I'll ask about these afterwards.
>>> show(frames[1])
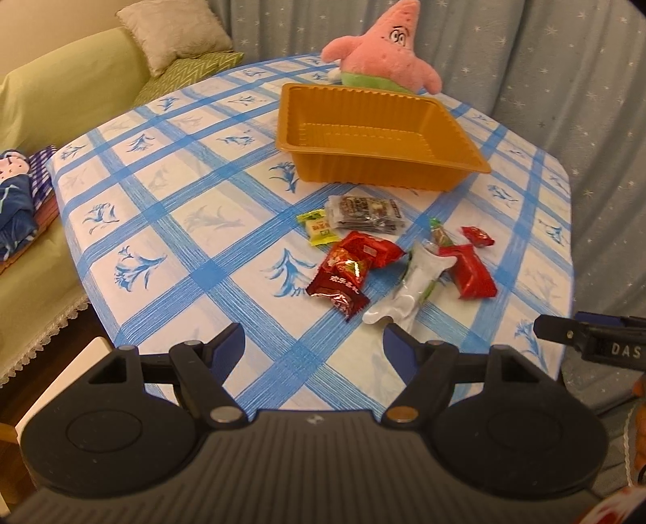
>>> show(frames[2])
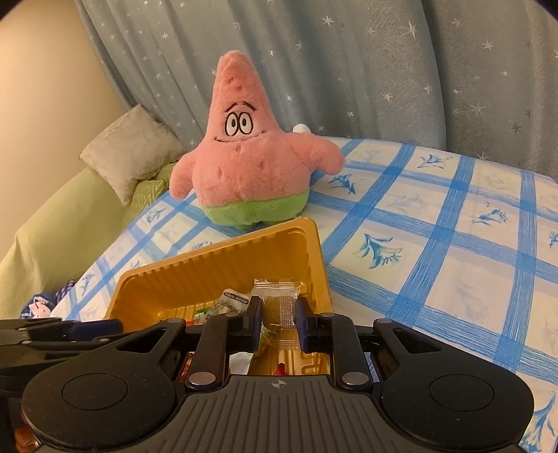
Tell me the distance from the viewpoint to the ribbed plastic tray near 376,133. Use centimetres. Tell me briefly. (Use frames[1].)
Around 47.1 centimeters.
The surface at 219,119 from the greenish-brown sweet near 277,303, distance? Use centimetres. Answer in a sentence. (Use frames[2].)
I get 26.8 centimeters.
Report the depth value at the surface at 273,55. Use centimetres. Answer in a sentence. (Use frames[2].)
The surface at 273,55 sits about 50.6 centimeters away.
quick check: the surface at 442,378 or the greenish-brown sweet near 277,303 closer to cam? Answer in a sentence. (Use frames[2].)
The surface at 442,378 is closer.
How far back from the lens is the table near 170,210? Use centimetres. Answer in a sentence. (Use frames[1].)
The camera is 32.3 centimeters from the table near 170,210.
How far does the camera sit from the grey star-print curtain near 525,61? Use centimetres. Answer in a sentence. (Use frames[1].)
It's roughly 52.6 centimeters from the lens.
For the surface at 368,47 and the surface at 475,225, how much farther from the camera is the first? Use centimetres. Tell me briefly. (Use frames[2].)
Roughly 8.6 centimeters farther from the camera.
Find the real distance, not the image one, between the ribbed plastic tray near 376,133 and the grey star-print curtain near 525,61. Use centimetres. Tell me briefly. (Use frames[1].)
Approximately 56.2 centimeters.
